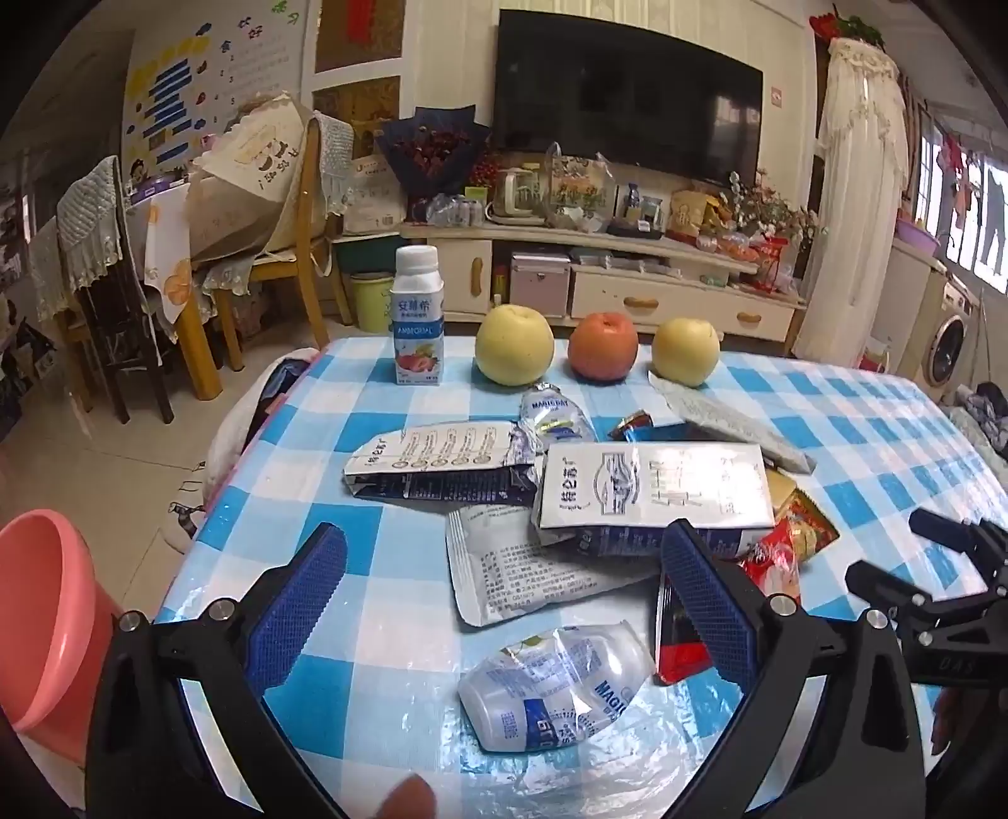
compared to the red apple near (x=603, y=346), is the TV cabinet near (x=630, y=276) farther from or closer to the camera?
Answer: farther
Is the upright yoghurt bottle near (x=418, y=314) too wide for the jaws at an opening of 0.9 inches?
Answer: yes
Answer right or left: where is the upright yoghurt bottle near (x=418, y=314) relative to the TV cabinet near (x=630, y=276) in the photo?
Answer: left
Look at the upright yoghurt bottle near (x=418, y=314): is the red apple near (x=603, y=346) to its left or its right in the photo?
Answer: right
Which way does the white wrapper near (x=523, y=574) need to move relative to the camera to reach the red apple near (x=603, y=346), farther or closer?
Answer: farther
If the robot picked up the crushed plastic bottle near (x=555, y=687) and set it down at the upright yoghurt bottle near (x=418, y=314), would the object move farther from the camera or closer to the camera?
Answer: farther
Ignoring left and right, is the white wrapper near (x=523, y=574) up or down from the TV cabinet near (x=630, y=276) in the picture?
Answer: down
